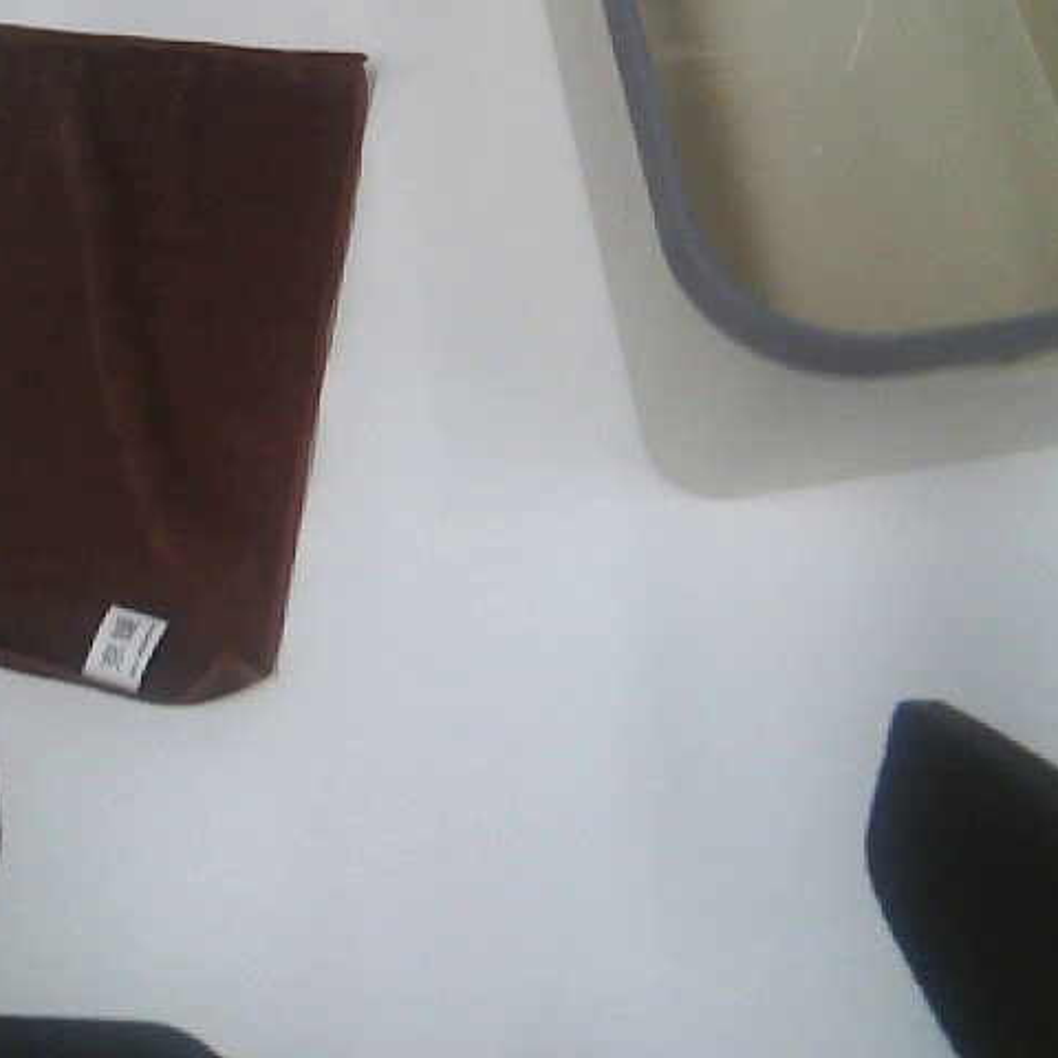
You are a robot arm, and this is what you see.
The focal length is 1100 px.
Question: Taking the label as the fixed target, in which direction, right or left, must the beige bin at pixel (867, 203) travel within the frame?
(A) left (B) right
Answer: A

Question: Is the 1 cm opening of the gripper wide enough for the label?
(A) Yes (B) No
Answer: B

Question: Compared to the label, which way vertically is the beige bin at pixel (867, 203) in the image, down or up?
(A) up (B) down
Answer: A

